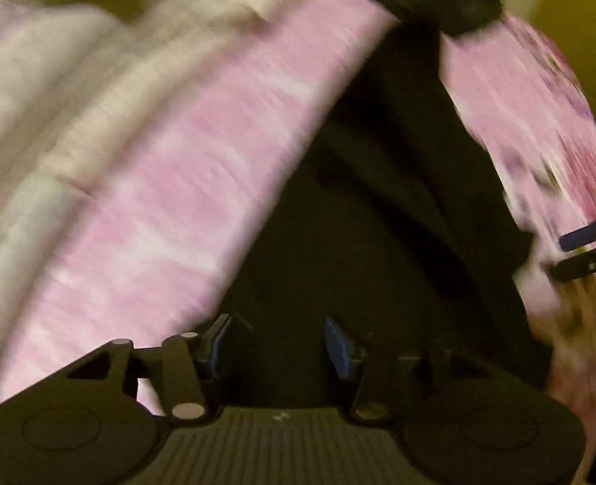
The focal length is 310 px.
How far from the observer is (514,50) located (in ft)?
1.354

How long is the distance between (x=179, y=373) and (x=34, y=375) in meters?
0.361

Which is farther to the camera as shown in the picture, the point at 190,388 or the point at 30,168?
the point at 30,168

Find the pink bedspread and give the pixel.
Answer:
[152,212]

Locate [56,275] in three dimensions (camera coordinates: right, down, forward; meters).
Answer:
(-0.298, 0.039, 0.298)

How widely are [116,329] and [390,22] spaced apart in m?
0.631

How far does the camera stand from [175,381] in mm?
70

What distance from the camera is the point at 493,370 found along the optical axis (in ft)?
0.226

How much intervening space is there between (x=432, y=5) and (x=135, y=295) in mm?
696

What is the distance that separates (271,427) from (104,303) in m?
0.319

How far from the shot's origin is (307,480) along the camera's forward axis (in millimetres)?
42

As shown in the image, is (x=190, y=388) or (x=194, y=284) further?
(x=194, y=284)

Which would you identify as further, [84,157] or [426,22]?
[426,22]

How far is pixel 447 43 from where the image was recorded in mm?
409

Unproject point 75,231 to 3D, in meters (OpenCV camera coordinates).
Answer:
(-0.275, -0.015, 0.314)

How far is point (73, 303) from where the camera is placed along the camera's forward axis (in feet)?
0.951

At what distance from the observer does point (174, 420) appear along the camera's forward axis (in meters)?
0.055

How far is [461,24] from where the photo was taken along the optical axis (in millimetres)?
426
